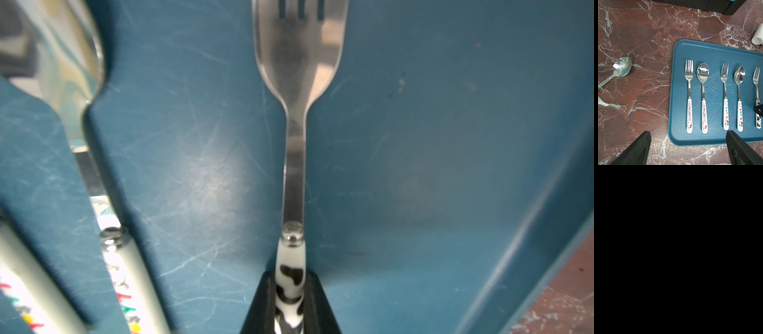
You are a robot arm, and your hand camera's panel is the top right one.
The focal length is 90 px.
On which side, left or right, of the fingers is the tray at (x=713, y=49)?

right

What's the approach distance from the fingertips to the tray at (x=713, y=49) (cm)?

24.1 centimeters

